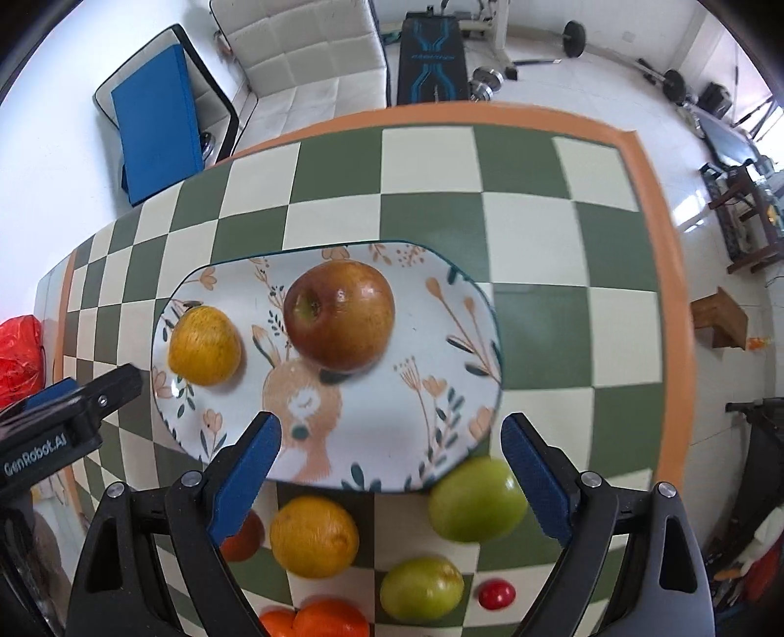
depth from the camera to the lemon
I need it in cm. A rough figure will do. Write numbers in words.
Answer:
Fifteen centimetres
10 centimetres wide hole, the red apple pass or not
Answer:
Yes
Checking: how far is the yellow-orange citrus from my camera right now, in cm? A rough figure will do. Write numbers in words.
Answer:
Seventeen centimetres
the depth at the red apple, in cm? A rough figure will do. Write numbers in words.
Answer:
Fifteen centimetres
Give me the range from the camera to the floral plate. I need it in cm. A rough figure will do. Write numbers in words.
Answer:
Nineteen centimetres
